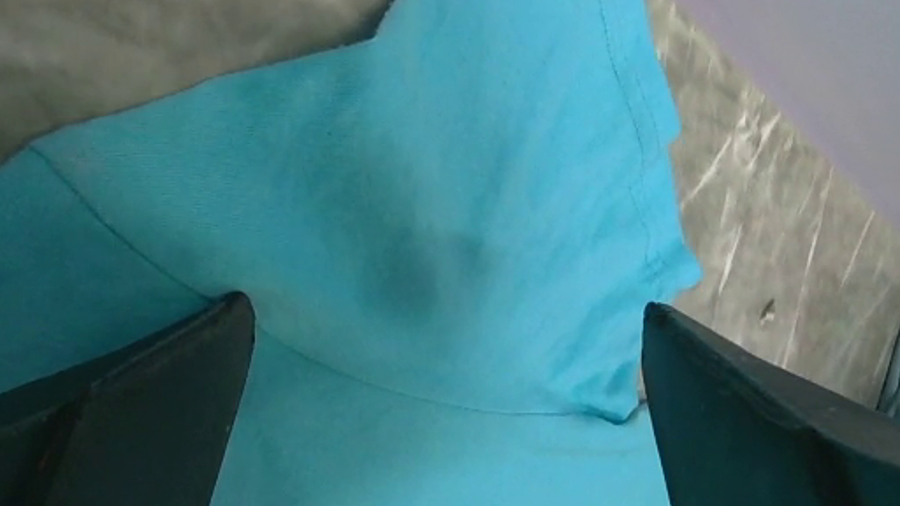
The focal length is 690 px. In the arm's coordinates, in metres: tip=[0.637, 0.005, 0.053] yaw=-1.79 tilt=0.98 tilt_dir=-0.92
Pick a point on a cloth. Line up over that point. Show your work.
Cloth: pixel (433, 201)
Where the gripper would land: (356, 285)
Gap right in the image ≈ 0.024 m
Gap up in the image ≈ 0.020 m
Image right, in the arm's axes = (cos(yaw), sin(yaw)) = (cos(-1.79), sin(-1.79)) = (-0.217, -0.976)
Image up, in the arm's axes = (-sin(yaw), cos(yaw)) = (0.976, -0.217)
Move = gap right × image right + gap up × image up = 0.024 × (-0.217, -0.976) + 0.020 × (0.976, -0.217) = (0.014, -0.028) m
New position = tip + move = (0.637, 0.005) + (0.014, -0.028) = (0.651, -0.023) m
Length of the move = √(0.014² + (-0.028)²) = 0.031 m
Lined up already (within 0.02 m)? 0.031 ≥ 0.02, so no
